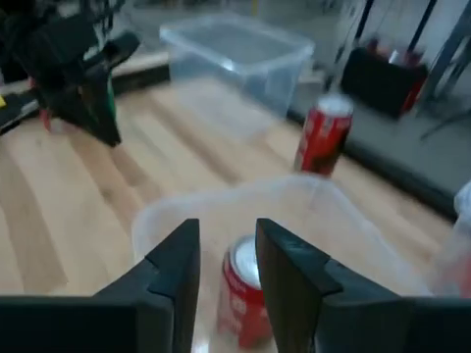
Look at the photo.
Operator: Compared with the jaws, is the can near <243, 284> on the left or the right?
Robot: right
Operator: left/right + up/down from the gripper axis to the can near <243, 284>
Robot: 26 mm right, then 107 mm down
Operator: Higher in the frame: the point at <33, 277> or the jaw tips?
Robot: the jaw tips
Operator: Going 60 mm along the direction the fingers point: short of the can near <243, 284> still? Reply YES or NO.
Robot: YES
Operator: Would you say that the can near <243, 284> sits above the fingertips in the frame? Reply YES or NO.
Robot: NO
